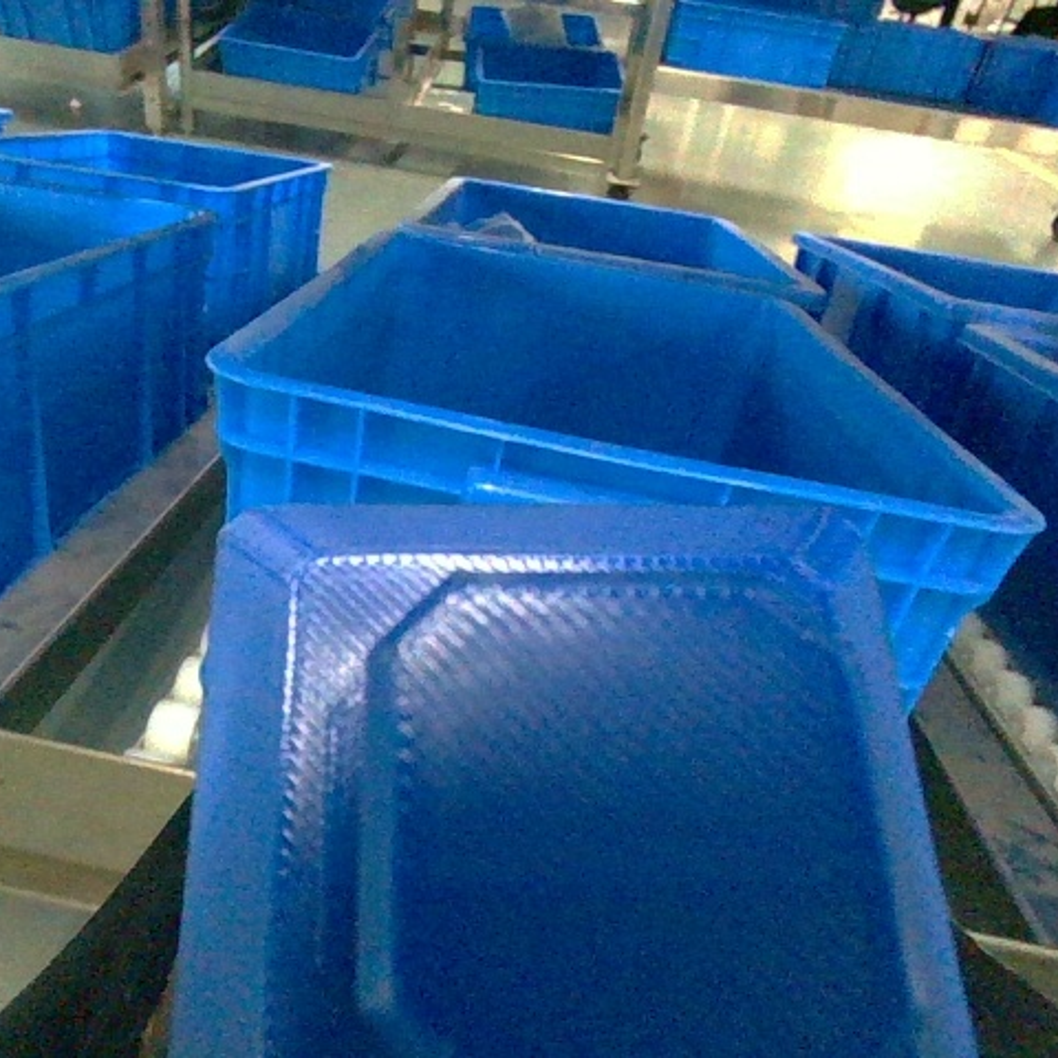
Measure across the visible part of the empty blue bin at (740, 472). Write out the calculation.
Physical span ≈ 31.4 cm
Edge pixels: (244, 332), (1016, 550)
Span in the image = √((1016 − 244)² + (550 − 332)²) = 802 px
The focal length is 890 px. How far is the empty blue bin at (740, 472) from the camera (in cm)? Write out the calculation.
Depth = focal length × physical span ÷ span in the image = 890 × 31.4 ÷ 802 = 34.8 cm
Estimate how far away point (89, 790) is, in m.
0.351
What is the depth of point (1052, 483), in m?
0.550
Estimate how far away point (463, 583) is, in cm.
7.4
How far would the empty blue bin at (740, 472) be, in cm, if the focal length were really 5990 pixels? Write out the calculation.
Depth = focal length × physical span ÷ span in the image = 5990 × 31.4 ÷ 802 = 234.5 cm
